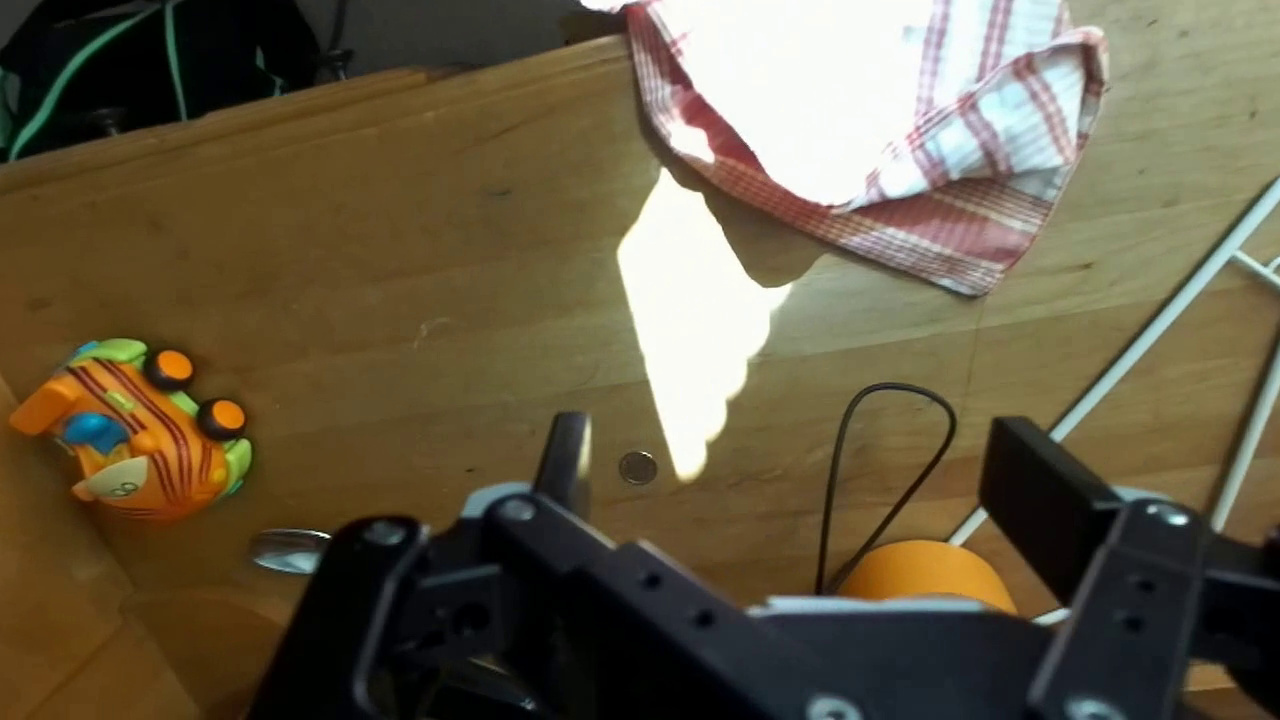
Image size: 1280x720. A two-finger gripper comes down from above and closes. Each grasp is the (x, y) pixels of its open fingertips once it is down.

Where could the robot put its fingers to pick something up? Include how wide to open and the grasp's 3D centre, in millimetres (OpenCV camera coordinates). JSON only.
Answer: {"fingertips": [[242, 514], [336, 562]], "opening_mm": 72, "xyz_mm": [-249, 123, 514]}

